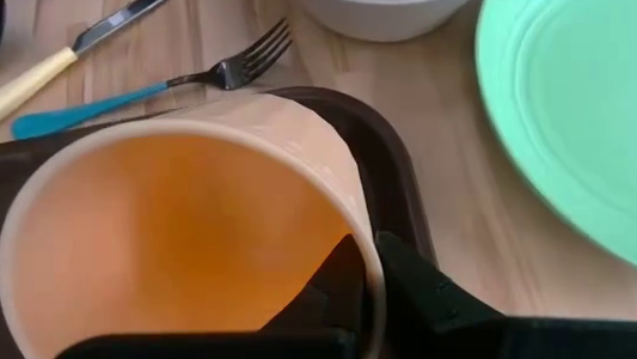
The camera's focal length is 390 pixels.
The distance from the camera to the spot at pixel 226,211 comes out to 151 millimeters.
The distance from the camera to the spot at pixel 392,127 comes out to 221 millimeters.
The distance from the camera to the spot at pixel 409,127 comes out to 243 millimeters.
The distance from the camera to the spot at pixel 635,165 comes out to 219 millimeters.
